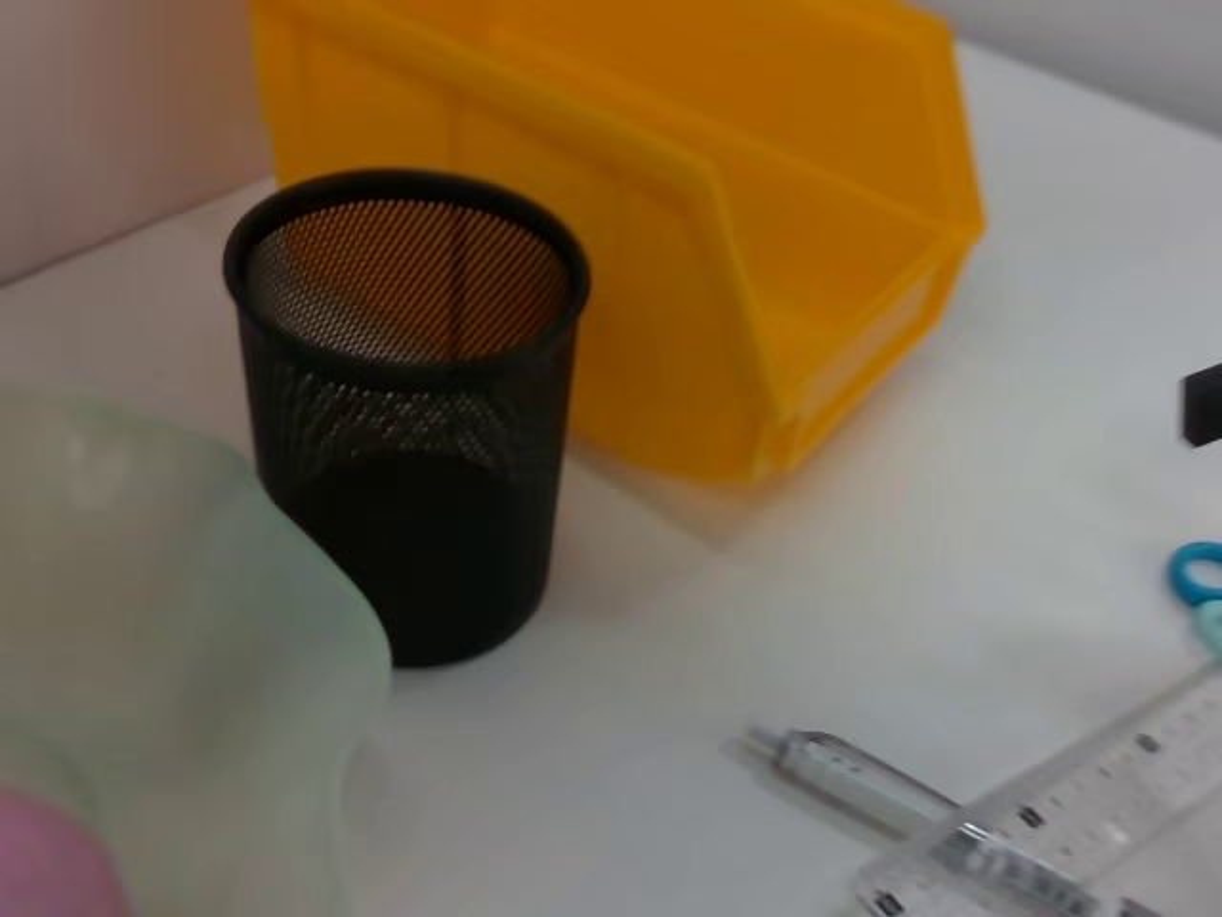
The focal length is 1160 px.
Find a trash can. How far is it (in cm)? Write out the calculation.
Pixel: (409, 300)
Endpoints: (389, 170), (470, 656)
Size in pixels = sqrt((470 - 389)**2 + (656 - 170)**2) = 493 px
Physical size ~ 12.8 cm
Distance = focal length * physical size / size in pixels = 1160 * 12.8 / 493 = 30.1 cm
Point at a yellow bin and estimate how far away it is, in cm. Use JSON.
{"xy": [753, 161], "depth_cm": 42.3}
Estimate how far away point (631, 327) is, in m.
0.332
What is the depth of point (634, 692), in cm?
31.3
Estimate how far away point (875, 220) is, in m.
0.404
